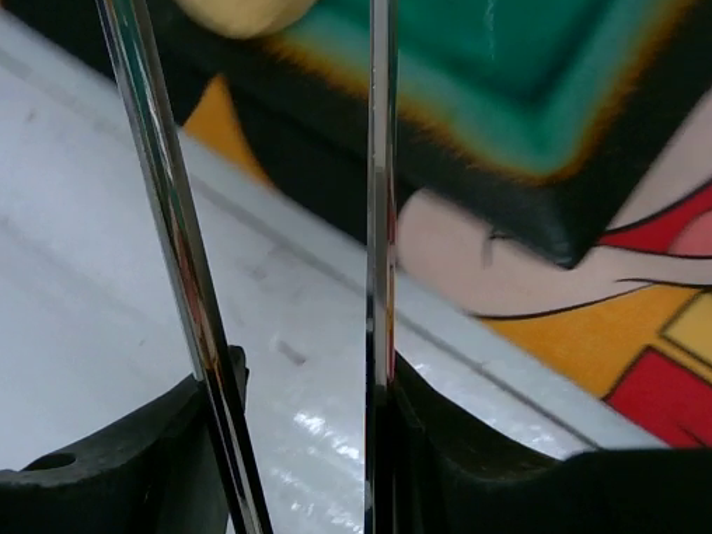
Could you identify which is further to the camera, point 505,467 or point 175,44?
point 175,44

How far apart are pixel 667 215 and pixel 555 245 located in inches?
1.80

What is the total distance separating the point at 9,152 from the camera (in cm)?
30.4

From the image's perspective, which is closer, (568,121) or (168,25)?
(568,121)

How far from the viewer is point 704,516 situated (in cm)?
3.2

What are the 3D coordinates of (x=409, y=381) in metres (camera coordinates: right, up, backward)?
(0.011, -0.023, -0.112)

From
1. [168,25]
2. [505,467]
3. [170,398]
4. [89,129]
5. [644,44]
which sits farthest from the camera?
[89,129]

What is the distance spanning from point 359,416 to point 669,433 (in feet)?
0.467

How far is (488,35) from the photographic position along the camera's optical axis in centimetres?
21.4

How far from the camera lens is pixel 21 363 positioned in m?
0.353

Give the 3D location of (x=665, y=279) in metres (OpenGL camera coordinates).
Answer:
(0.124, -0.005, -0.227)

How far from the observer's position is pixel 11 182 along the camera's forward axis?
310mm

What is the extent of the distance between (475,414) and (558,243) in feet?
0.329

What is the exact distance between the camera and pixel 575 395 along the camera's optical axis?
0.255 m

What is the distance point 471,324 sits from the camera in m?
0.259

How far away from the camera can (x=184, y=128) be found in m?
0.266

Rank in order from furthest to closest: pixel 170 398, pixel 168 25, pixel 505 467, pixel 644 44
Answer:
1. pixel 168 25
2. pixel 644 44
3. pixel 170 398
4. pixel 505 467

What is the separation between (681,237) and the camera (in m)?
0.220

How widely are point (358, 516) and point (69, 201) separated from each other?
24.1 cm

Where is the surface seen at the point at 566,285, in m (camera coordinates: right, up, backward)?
(0.089, -0.008, -0.238)

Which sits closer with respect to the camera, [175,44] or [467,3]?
[467,3]

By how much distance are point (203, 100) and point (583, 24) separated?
0.163m

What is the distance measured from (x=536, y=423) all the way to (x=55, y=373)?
0.292 metres
